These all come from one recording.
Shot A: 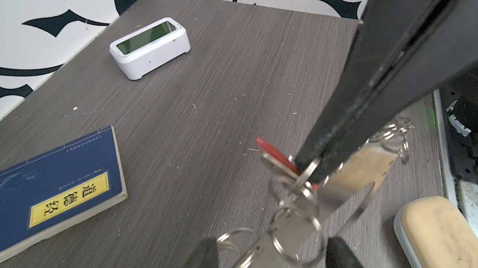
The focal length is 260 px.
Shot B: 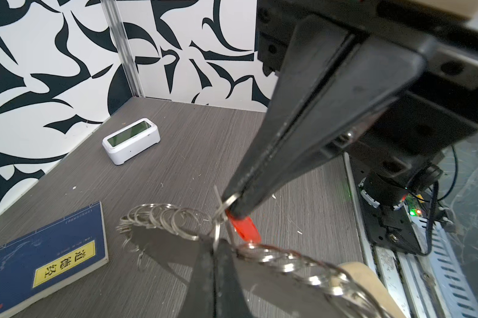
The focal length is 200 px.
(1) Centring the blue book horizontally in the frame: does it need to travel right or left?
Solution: right
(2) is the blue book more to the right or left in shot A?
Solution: left
